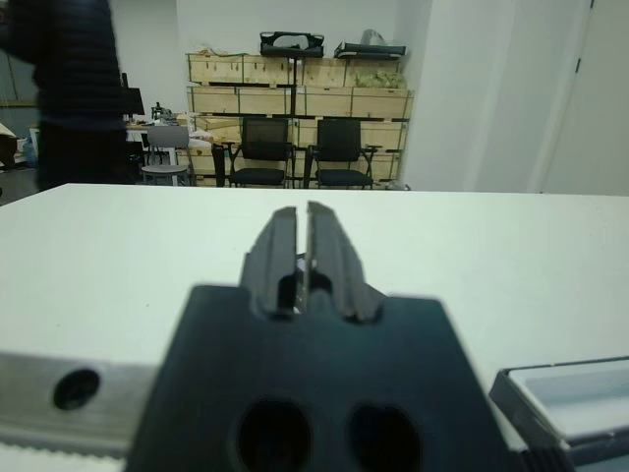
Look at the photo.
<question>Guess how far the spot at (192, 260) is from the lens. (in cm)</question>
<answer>It's roughly 36.7 centimeters from the lens.</answer>
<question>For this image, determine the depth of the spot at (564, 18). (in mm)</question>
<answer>It's about 1670 millimeters away.</answer>
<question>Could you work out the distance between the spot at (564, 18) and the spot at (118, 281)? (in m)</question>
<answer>2.658 meters</answer>
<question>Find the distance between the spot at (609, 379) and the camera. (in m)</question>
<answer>Its depth is about 0.180 meters.</answer>
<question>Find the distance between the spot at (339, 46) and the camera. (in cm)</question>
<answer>317.9 centimeters or so.</answer>
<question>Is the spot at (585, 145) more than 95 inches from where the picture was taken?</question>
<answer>No</answer>
